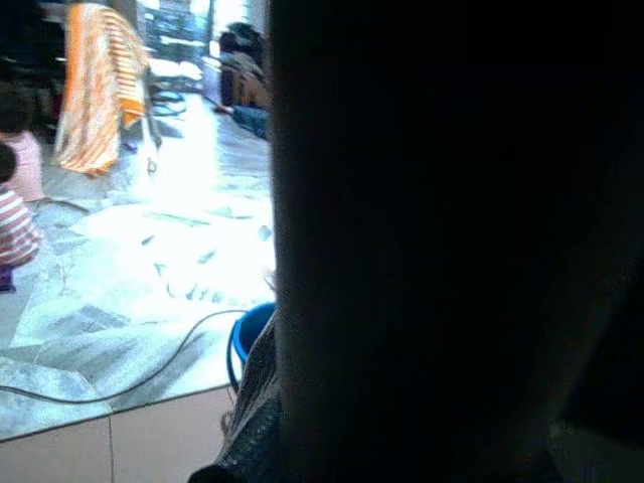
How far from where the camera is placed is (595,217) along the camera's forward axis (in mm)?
61

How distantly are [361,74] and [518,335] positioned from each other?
0.048 m

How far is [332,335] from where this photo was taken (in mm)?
74

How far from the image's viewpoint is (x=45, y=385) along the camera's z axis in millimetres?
1023

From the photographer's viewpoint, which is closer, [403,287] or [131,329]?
[403,287]

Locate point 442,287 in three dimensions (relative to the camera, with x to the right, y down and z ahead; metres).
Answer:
(0.019, 0.008, 0.066)

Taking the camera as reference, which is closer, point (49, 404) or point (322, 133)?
point (322, 133)

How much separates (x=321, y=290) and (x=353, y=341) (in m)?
0.011

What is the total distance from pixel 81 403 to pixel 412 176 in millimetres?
1189

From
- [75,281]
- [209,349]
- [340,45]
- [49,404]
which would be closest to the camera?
[340,45]

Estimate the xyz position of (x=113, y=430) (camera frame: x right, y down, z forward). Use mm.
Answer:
(-489, 455, 949)

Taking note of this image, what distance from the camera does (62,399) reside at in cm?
99.7

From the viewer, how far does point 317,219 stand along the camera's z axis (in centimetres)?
6.9

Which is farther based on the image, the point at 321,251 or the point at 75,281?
the point at 75,281

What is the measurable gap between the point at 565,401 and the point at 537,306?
0.025m

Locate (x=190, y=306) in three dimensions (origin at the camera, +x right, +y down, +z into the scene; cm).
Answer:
(-44.2, 23.8, 136.3)

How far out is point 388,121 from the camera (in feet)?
0.200

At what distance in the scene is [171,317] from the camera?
130.2cm

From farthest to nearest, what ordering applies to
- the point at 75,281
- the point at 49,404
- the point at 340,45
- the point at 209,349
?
the point at 75,281
the point at 209,349
the point at 49,404
the point at 340,45

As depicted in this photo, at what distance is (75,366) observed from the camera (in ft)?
3.564

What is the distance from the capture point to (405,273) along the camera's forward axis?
0.066 m
